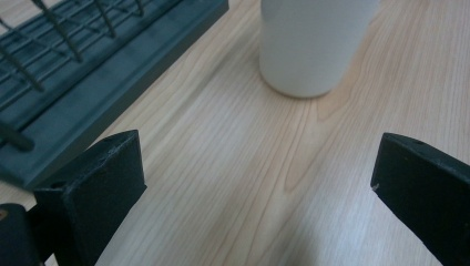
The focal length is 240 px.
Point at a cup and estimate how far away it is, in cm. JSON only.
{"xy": [310, 44], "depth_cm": 13.8}
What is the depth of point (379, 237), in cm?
12.9
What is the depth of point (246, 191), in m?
0.145
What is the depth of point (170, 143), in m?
0.165
